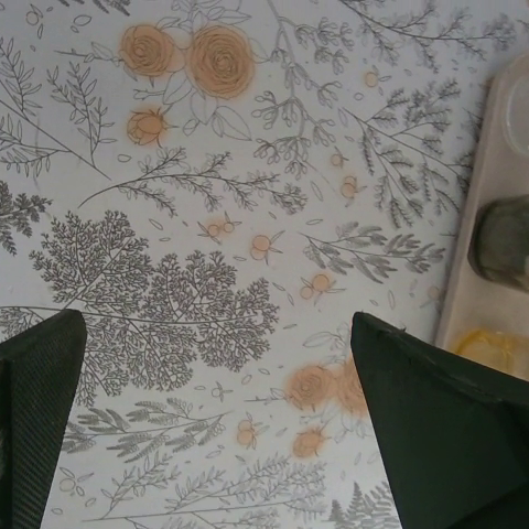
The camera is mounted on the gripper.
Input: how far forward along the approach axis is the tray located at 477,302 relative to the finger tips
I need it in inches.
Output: 3.8
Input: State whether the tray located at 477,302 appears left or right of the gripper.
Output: right
